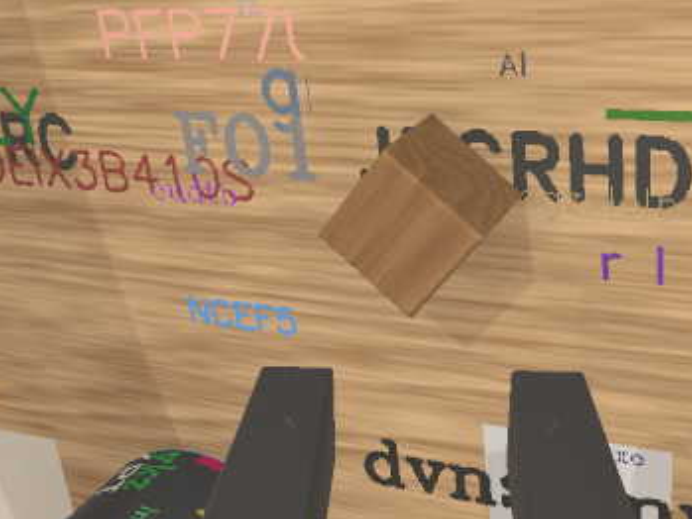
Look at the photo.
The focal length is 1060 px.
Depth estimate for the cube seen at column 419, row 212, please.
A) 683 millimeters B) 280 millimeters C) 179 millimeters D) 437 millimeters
C
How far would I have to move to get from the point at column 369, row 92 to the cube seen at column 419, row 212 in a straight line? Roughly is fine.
33 millimeters
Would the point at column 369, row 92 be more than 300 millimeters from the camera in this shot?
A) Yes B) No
B
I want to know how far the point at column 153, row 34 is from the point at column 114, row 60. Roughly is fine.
13 millimeters
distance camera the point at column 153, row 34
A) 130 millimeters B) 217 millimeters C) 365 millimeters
B
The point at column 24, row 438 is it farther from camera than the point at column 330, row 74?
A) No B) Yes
B
